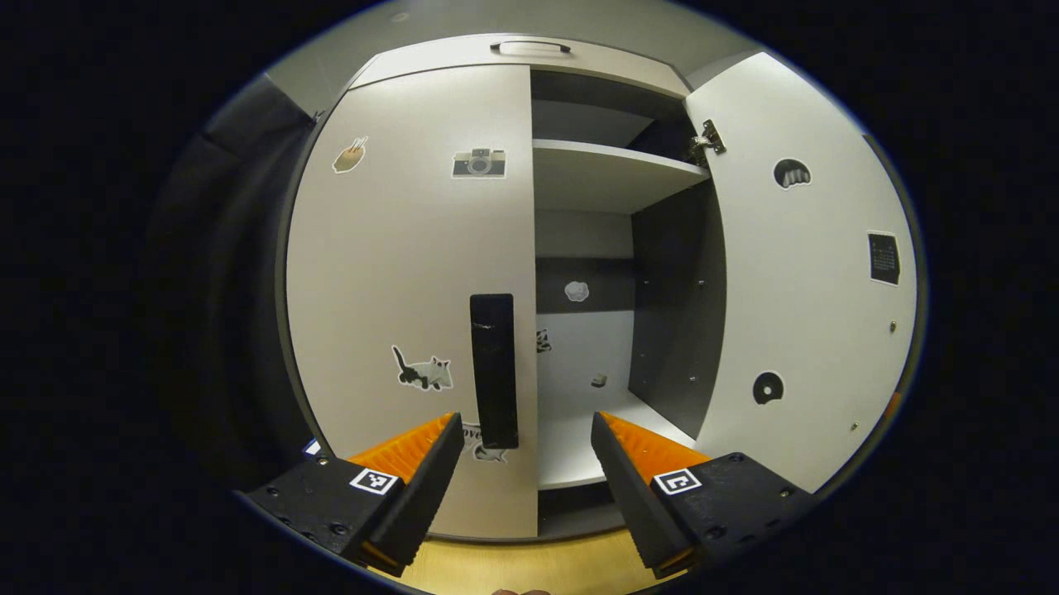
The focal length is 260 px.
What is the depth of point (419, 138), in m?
0.194
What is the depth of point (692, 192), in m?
0.324
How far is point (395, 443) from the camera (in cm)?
9.8
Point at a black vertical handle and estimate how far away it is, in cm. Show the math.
Position in the image: (494, 372)
Endpoints: (474, 372), (515, 371)
Apparent size = √((515 − 474)² + (372 − 371)²) = 41 px
Physical size ≈ 2.9 cm
Distance = focal length × physical size / apparent size = 260 × 2.9 / 41 = 18.4 cm
